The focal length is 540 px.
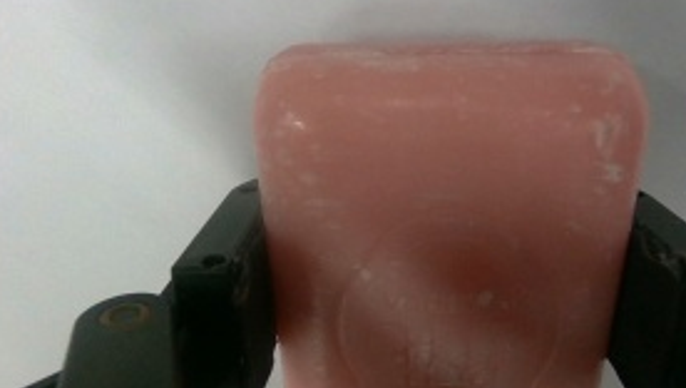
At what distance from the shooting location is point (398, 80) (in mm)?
63

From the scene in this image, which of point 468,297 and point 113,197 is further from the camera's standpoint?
point 113,197

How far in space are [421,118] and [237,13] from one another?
0.057 m

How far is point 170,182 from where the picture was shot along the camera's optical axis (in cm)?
11.5

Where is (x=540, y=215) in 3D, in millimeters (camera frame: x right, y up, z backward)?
(24, -2, -63)

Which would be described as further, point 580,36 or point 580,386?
point 580,36

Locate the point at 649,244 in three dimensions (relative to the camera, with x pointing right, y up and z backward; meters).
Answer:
(0.040, -0.007, -0.068)

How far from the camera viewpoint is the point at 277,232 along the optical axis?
7.1cm

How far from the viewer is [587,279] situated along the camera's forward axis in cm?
6.7

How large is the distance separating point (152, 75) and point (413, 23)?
52 mm

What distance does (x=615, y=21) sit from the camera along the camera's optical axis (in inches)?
3.89

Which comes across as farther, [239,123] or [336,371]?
[239,123]

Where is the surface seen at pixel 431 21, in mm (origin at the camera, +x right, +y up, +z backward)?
(17, 33, -101)

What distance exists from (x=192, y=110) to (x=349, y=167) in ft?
0.186

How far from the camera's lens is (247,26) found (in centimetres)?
10.3

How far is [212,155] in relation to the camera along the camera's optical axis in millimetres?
113

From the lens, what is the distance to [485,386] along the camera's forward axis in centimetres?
7.3

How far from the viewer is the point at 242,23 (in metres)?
0.103

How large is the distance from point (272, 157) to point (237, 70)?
0.147 feet

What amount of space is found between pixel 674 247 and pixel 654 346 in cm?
1.3
